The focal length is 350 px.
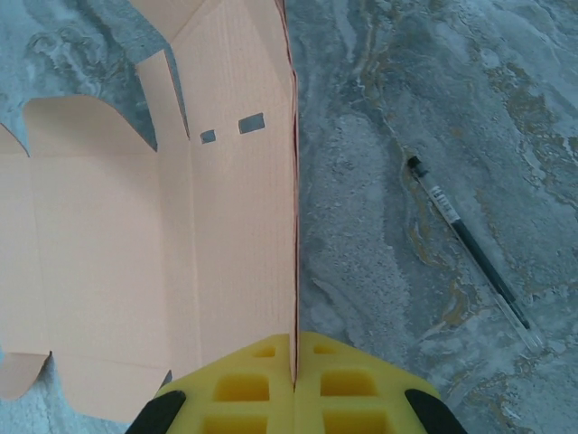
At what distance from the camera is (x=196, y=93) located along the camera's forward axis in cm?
16.5

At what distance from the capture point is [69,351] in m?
0.245

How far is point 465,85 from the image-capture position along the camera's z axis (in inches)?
10.26

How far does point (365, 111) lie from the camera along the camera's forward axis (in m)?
0.266

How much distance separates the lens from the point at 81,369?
0.795 ft

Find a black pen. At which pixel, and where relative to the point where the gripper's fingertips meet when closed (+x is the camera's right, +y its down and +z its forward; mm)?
[470,239], offset (118, -21, 139)

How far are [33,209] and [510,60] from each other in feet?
1.178

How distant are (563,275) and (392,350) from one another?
12.0 centimetres

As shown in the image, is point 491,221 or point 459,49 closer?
point 491,221

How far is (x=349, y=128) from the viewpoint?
26.5cm

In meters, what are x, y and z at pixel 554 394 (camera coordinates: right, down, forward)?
(0.161, 0.108, 0.212)

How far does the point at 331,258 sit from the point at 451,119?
0.439 feet

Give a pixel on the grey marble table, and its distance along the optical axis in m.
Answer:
(379, 136), 0.261 m

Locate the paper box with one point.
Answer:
(239,235)

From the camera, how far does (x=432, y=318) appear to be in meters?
0.230

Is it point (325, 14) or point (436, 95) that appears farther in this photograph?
point (325, 14)

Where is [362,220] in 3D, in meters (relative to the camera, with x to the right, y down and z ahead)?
(0.051, 0.002, 0.249)

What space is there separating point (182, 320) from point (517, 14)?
32.6 cm

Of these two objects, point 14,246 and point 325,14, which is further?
point 325,14

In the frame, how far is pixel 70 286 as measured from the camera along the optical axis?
24.3cm
